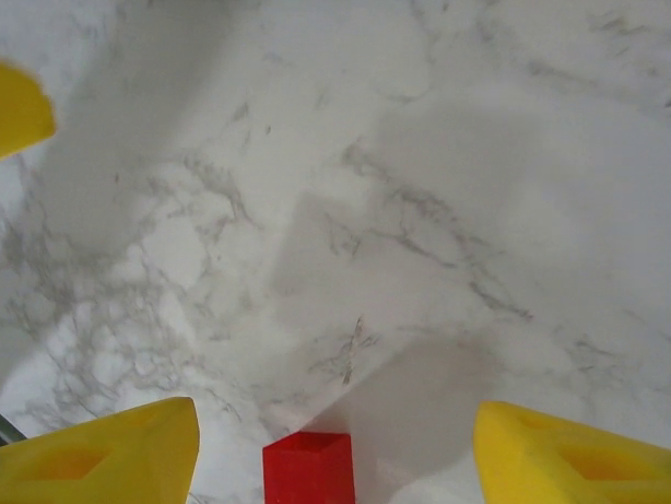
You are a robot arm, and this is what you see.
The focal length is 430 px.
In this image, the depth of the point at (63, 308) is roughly 324 millimetres.
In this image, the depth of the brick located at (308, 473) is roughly 186 millimetres.
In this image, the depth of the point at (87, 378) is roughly 303 millimetres.
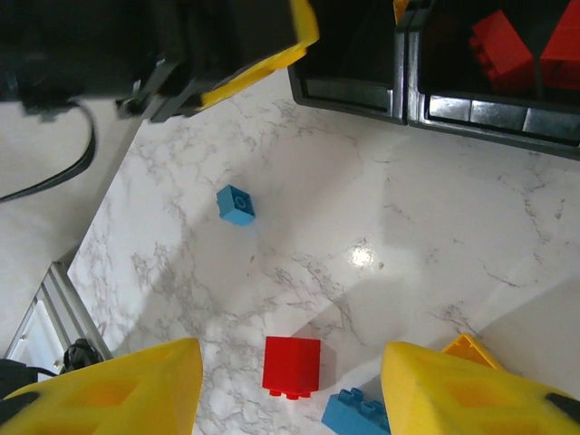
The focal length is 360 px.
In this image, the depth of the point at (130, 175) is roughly 558 millimetres.
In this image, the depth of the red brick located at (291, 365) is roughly 259 millimetres.
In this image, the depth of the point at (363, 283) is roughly 278 millimetres.
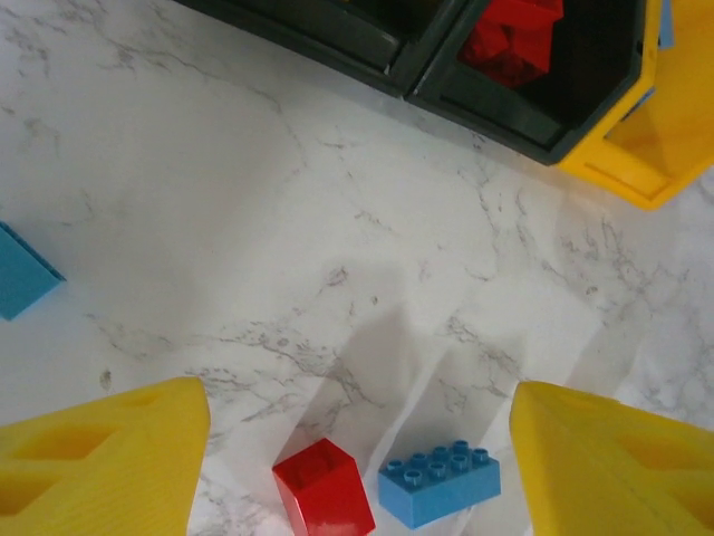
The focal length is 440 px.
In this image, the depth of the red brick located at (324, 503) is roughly 193 millimetres.
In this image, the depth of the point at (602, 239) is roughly 353 millimetres.
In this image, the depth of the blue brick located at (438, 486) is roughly 225 millimetres.
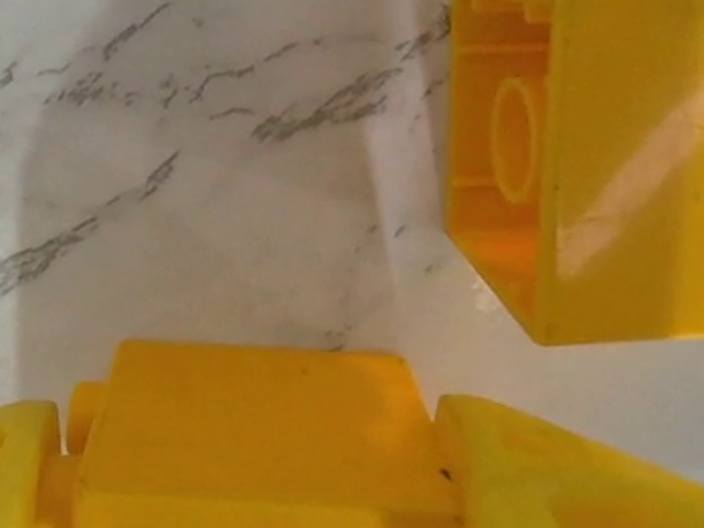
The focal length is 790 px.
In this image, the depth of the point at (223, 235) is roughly 100 millimetres.
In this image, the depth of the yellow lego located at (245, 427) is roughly 87 millimetres.
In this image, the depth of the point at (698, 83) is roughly 69 millimetres.
